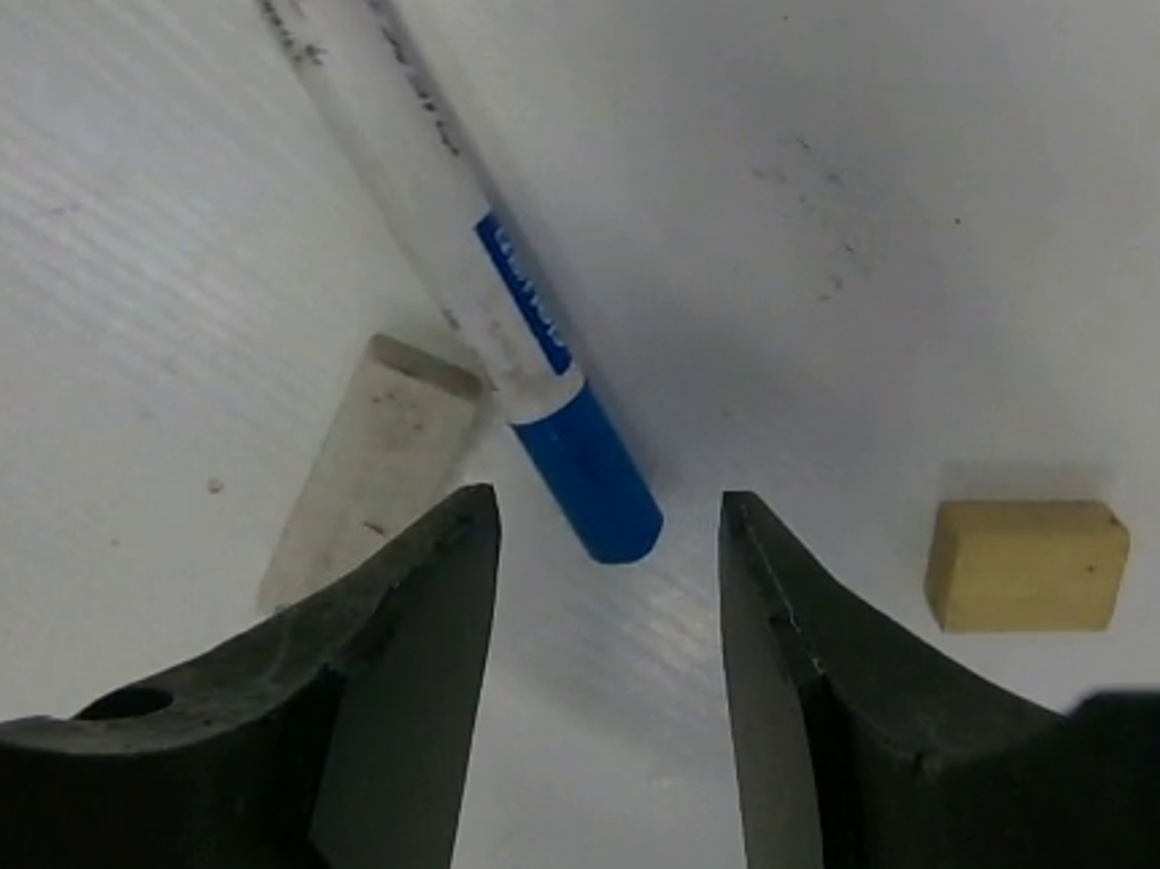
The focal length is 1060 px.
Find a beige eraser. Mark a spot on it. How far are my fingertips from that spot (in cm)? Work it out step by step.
Where the fingertips would meet: at (602, 514), depth ≈ 14.9 cm
Beige eraser: at (1018, 568), depth ≈ 19.1 cm
Forward = object depth - fingertip depth = 19.1 - 14.9 = 4.2 cm
Right of the fingertips ≈ 7.4 cm
Down from the fingertips ≈ 1.5 cm
Straight-line distance = √(forward² + right² + down²) = √(4.2² + 7.4² + 1.5²) = 8.6 cm
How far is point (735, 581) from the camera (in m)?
0.12
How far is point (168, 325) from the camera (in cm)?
17.2
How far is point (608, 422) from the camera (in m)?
0.18
